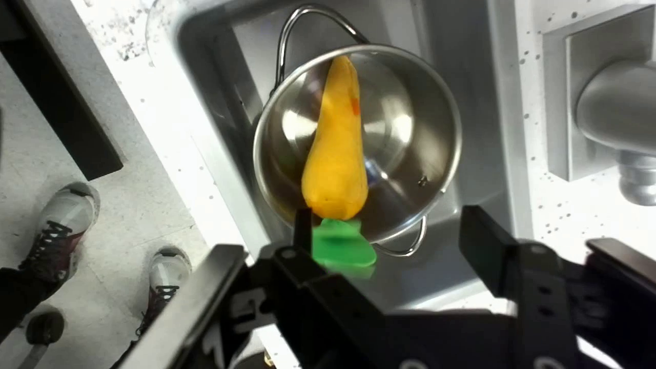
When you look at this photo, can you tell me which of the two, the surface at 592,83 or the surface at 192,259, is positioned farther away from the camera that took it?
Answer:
surface at 192,259
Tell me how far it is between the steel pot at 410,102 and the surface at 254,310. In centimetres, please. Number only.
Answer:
20.7
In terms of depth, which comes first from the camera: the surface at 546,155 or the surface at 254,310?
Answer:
surface at 254,310
